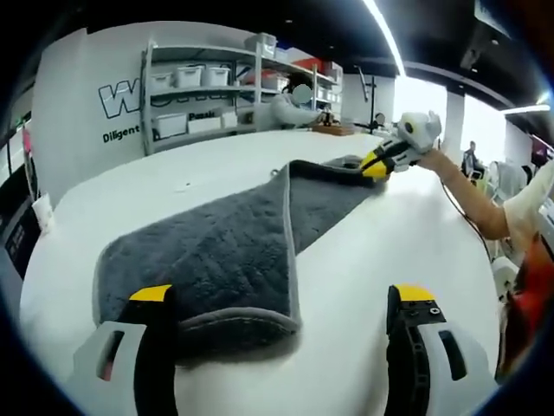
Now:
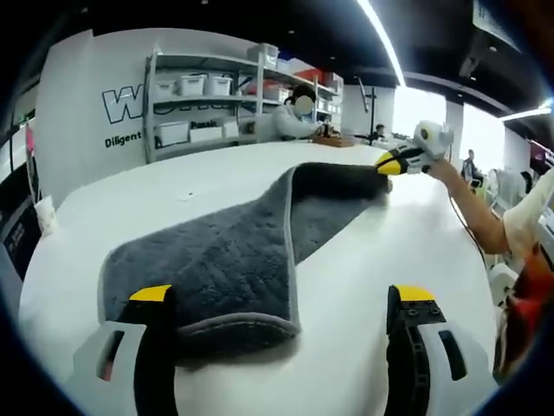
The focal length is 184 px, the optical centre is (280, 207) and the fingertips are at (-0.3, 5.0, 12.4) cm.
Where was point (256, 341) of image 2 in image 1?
[253, 338]
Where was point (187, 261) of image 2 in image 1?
[182, 253]
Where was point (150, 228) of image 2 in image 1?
[146, 220]
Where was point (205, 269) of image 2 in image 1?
[200, 261]
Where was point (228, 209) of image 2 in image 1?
[224, 198]
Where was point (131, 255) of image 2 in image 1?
[126, 248]
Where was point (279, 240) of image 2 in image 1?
[278, 229]
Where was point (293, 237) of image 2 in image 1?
[292, 225]
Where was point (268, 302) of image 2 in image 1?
[266, 295]
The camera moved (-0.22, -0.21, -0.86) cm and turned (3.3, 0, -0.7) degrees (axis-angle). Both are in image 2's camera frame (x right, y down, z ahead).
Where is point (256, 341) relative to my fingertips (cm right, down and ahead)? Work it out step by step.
Same point in image 1: (253, 338)
Lens distortion: too large to triangulate
Depth ≈ 10.8 cm
Right of the camera ≈ -1.8 cm
Down from the camera ≈ 9.8 cm
Offset = (right, down, depth) − fingertips = (-1.8, 9.8, 10.8) − (-0.3, 5.0, 12.4) = (-1.5, 4.8, -1.6) cm
Between the fingers? no
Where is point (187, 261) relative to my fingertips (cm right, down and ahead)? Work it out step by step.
Same point in image 1: (182, 253)
Lens distortion: too large to triangulate
Depth ≈ 18.4 cm
Right of the camera ≈ -10.6 cm
Down from the camera ≈ 6.1 cm
Offset = (right, down, depth) − fingertips = (-10.6, 6.1, 18.4) − (-0.3, 5.0, 12.4) = (-10.3, 1.1, 6.0) cm
Between the fingers? no
